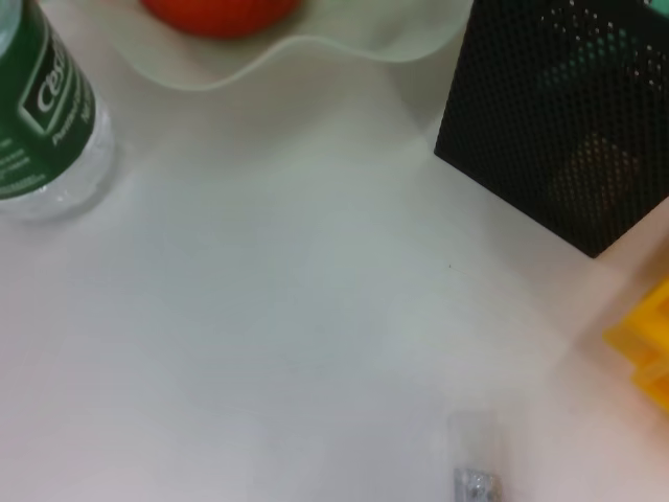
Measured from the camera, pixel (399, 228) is 9.2 inches away.
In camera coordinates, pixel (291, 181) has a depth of 9.5 inches.
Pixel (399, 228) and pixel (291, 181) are 1.8 inches apart.
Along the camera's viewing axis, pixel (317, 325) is 8.7 inches out.
